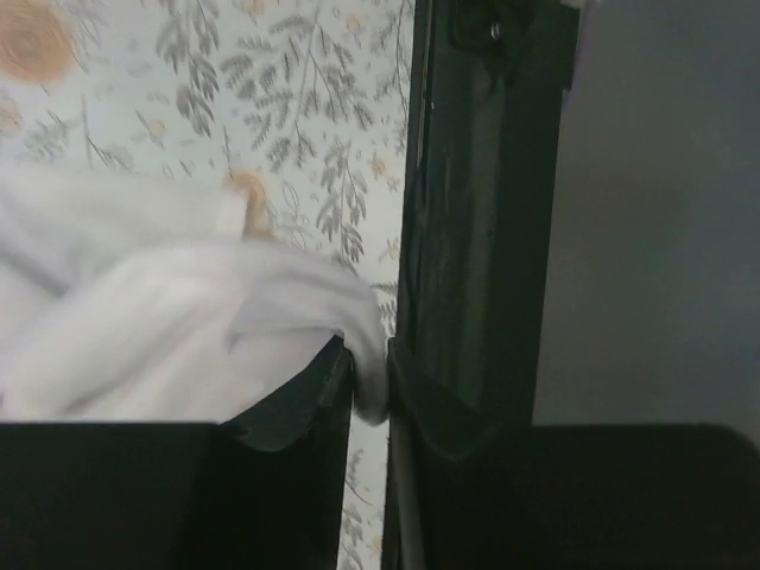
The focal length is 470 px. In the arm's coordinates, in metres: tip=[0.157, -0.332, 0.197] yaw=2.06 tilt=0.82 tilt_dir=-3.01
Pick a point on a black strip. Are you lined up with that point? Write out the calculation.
Black strip: at (475, 178)
Spot straight below the gripper: (274, 283)
Error right in the image ~ 0.156 m
Error up in the image ~ 0.079 m
Image right, in the arm's axes = (cos(yaw), sin(yaw)) = (cos(2.06), sin(2.06)) = (-0.470, 0.883)
Image up, in the arm's axes = (-sin(yaw), cos(yaw)) = (-0.883, -0.470)
Move = error right * image right + error up * image up = 0.156 * (-0.470, 0.883) + 0.079 * (-0.883, -0.470) = (-0.143, 0.101) m
New position = tip + move = (0.157, -0.332) + (-0.143, 0.101) = (0.014, -0.231) m
Length of the move = sqrt((-0.143)**2 + 0.101**2) = 0.175 m
Lined up (within 0.02 m)? 0.175 >= 0.02, so no
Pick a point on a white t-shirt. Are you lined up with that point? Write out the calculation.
White t-shirt: at (156, 334)
Spot straight below the gripper: (274, 283)
Error right in the image ~ -0.073 m
Error up in the image ~ -0.020 m
Image right, in the arm's axes = (cos(yaw), sin(yaw)) = (cos(2.06), sin(2.06)) = (-0.470, 0.883)
Image up, in the arm's axes = (-sin(yaw), cos(yaw)) = (-0.883, -0.470)
Move = error right * image right + error up * image up = -0.073 * (-0.470, 0.883) + (-0.020) * (-0.883, -0.470) = (0.052, -0.055) m
New position = tip + move = (0.157, -0.332) + (0.052, -0.055) = (0.209, -0.387) m
Length of the move = sqrt(0.052**2 + (-0.055)**2) = 0.076 m
Lined up (within 0.02 m)? 0.076 >= 0.02, so no
